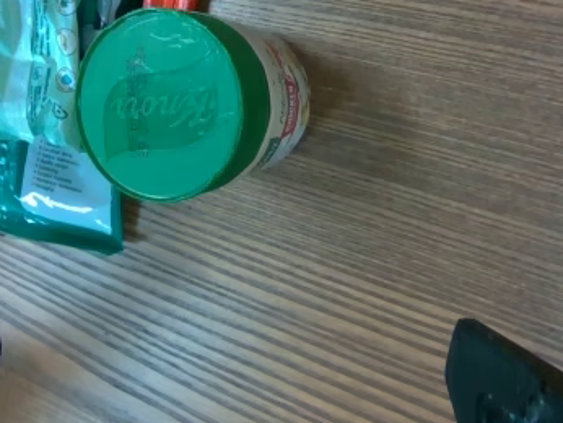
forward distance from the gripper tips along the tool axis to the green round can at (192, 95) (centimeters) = 9.1
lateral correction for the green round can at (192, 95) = left
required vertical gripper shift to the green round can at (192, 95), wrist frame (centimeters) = up: 1.6
